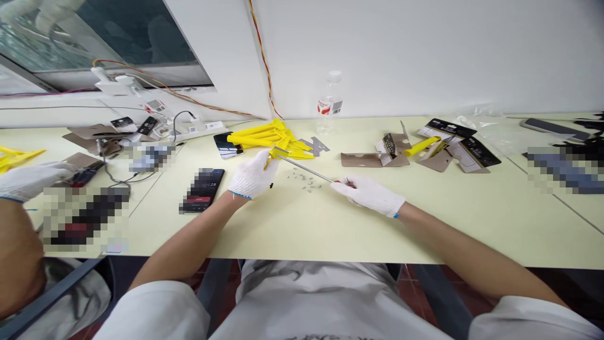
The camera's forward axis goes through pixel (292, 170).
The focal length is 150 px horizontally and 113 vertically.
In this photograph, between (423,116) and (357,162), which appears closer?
(357,162)

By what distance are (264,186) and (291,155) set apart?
197 mm

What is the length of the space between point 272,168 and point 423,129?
530 millimetres

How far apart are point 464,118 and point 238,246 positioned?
843mm

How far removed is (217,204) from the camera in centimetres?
29.0

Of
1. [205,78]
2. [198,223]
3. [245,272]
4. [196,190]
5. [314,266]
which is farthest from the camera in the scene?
[205,78]

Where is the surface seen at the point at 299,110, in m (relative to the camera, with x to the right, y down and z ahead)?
(0.028, -0.319, 0.598)

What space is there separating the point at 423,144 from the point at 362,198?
0.363m

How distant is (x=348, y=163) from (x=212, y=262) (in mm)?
498

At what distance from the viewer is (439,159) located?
17.44 inches

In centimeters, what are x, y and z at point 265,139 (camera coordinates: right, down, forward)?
(-8.9, -13.6, 49.6)

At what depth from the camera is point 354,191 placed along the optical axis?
0.299m

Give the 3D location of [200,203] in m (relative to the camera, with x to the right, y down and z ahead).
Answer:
(-0.231, 0.110, 0.377)

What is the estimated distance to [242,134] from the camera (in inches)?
19.51

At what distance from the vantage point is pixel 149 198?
40.5 centimetres

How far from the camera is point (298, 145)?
0.502m

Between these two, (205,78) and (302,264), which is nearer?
(302,264)

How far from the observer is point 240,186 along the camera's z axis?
11.79 inches

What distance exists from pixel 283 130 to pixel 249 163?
0.280 metres

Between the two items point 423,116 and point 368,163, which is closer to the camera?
point 368,163

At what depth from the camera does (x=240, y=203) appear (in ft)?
0.970

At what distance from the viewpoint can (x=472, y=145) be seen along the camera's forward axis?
39.9 centimetres

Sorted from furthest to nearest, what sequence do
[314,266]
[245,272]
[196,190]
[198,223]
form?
[245,272]
[196,190]
[314,266]
[198,223]
